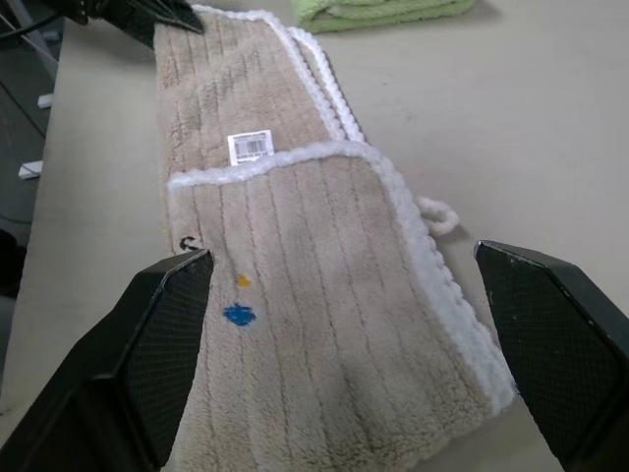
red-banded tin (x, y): no red-banded tin in this image
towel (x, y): (x=296, y=296)
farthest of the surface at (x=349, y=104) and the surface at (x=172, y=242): surface at (x=349, y=104)
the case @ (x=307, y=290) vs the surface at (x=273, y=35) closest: no case in this image
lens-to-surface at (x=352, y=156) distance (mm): 203
